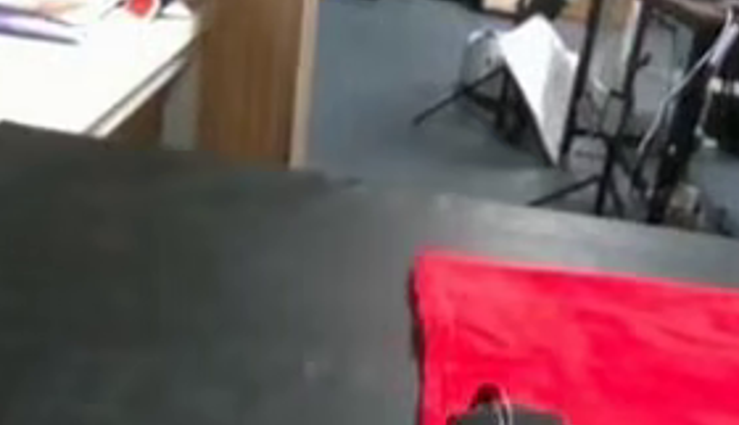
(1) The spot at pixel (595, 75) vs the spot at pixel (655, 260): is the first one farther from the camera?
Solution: Yes.
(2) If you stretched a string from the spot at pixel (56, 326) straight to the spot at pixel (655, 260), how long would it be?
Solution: 35.2 cm.
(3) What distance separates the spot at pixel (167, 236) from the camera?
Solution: 48.6 cm.
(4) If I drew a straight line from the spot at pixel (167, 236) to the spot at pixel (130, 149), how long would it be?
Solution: 12.2 cm.
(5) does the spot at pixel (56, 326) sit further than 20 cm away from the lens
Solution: Yes.
